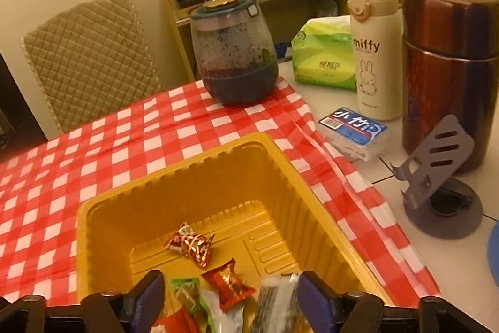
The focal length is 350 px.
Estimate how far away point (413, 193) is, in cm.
29.1
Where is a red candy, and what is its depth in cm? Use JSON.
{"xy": [191, 243], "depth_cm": 34.2}
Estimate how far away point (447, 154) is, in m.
0.264
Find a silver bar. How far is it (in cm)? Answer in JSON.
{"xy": [271, 318], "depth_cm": 24.7}
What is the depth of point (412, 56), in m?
0.303
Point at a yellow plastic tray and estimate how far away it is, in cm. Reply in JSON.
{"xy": [118, 206], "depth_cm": 35.3}
